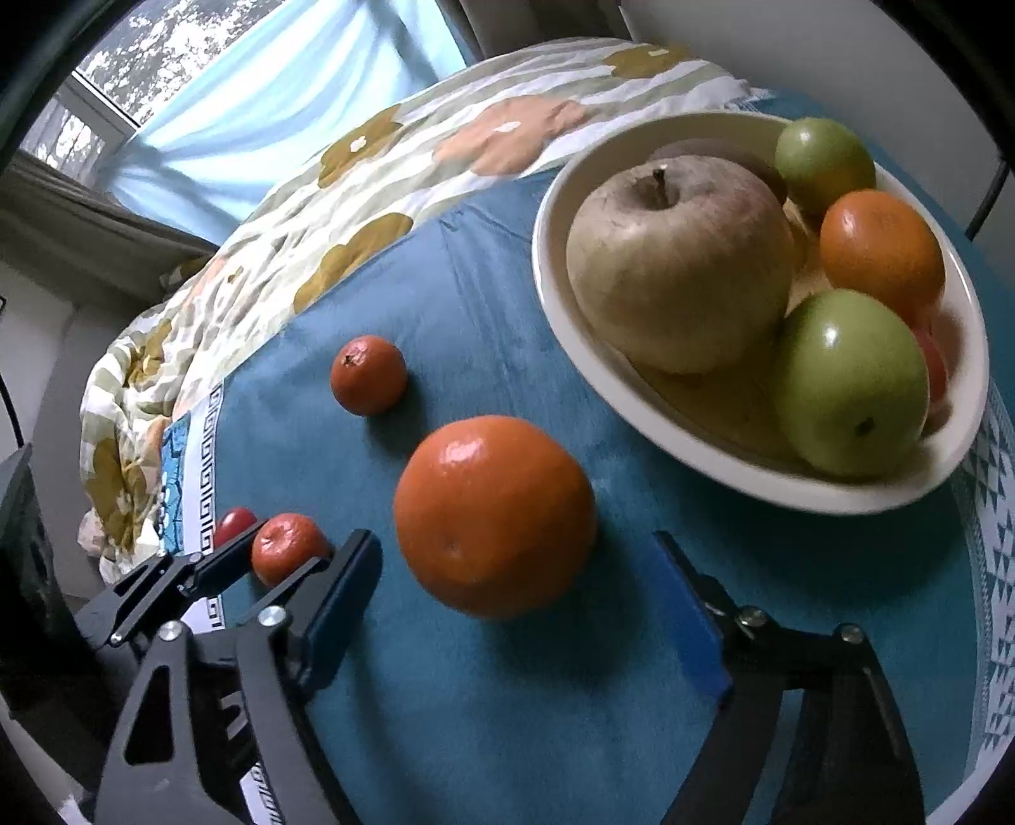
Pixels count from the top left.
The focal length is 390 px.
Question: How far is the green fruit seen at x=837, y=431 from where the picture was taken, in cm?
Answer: 7.1 centimeters

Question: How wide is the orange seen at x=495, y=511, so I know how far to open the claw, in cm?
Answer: 5.7 centimeters

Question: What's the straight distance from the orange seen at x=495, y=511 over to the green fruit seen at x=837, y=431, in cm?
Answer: 8.9 centimeters

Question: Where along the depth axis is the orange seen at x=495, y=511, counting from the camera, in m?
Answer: 0.093 meters

